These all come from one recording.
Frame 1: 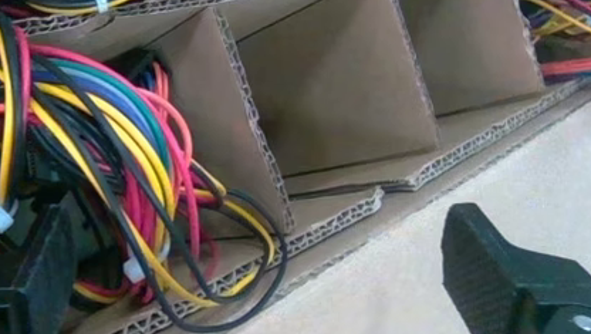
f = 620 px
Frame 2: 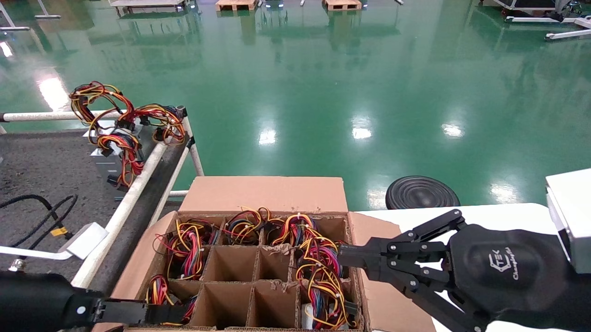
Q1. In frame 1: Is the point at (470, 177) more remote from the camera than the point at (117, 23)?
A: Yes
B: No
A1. A

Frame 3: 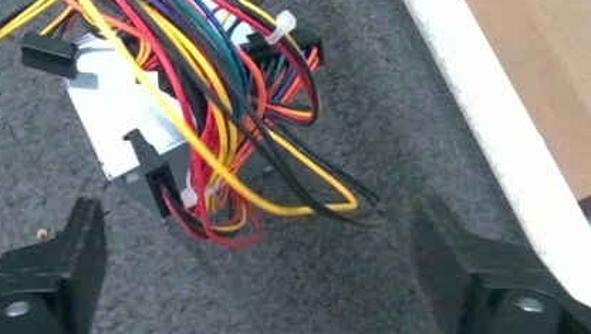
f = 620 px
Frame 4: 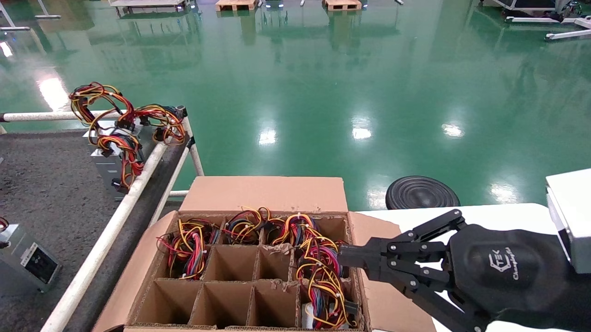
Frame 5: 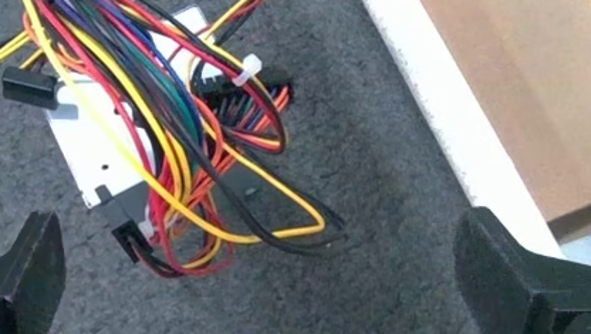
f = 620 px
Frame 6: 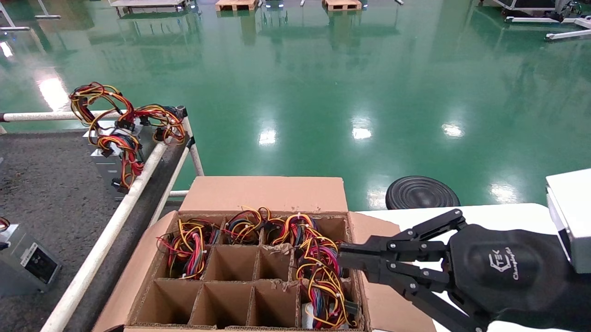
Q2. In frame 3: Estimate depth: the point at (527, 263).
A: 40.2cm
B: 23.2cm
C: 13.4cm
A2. C

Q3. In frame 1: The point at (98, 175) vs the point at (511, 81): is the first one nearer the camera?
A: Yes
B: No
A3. A

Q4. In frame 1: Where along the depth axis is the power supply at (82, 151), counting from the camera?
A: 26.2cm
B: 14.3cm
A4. B

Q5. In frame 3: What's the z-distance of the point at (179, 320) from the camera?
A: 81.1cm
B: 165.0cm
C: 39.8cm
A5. C

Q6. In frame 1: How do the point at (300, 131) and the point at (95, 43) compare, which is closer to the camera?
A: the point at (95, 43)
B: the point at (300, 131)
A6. A

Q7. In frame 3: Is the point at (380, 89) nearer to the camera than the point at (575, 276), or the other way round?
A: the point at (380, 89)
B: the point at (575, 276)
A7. B

